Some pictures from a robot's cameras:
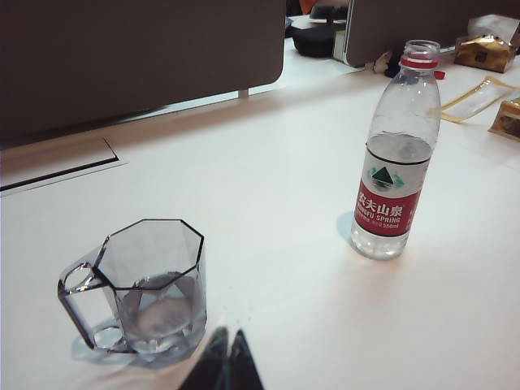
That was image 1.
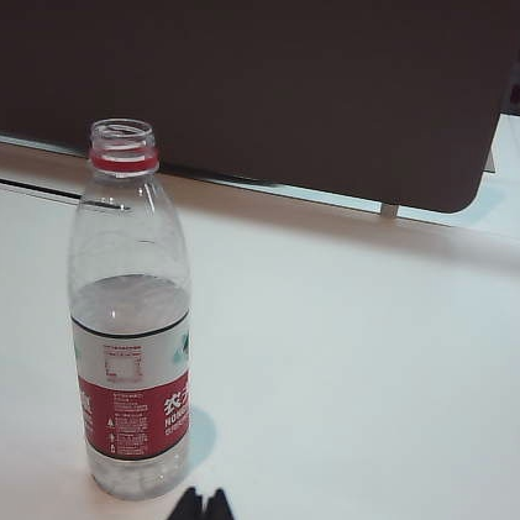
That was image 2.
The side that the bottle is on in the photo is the left.
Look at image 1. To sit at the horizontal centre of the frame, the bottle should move left.
